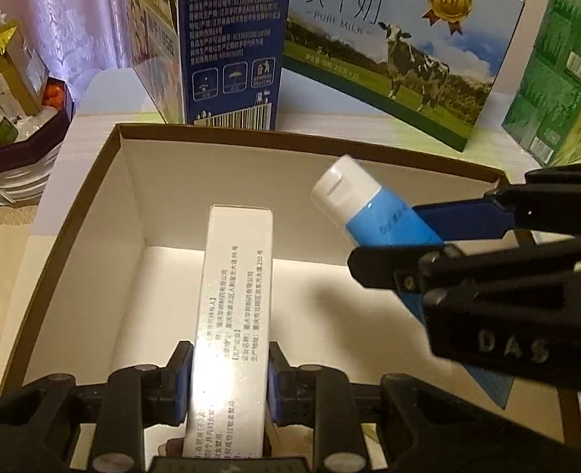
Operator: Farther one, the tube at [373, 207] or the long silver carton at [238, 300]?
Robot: The tube.
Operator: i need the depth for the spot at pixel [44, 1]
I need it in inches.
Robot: 38.1 in.
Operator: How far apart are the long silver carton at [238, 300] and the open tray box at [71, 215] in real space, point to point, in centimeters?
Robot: 9.5 cm.
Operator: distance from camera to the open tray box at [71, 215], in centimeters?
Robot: 16.6 cm.
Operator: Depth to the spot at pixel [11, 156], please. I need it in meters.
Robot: 0.694 m.
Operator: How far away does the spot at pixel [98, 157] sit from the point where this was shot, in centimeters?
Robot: 19.0 cm.
